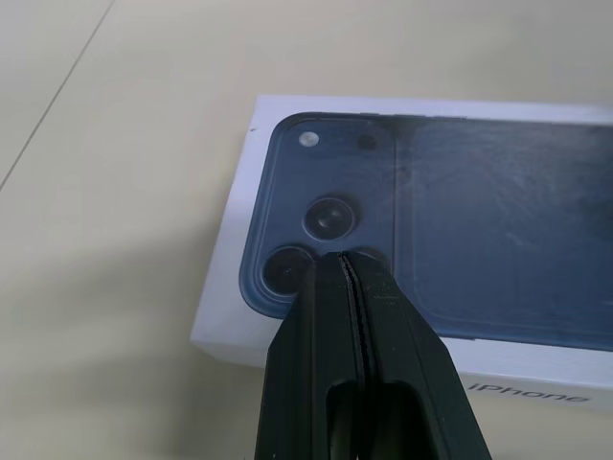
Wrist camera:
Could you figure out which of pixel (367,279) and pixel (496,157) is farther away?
Pixel (496,157).
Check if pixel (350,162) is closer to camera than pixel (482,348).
Nope.
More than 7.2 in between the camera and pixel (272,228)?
Nope.
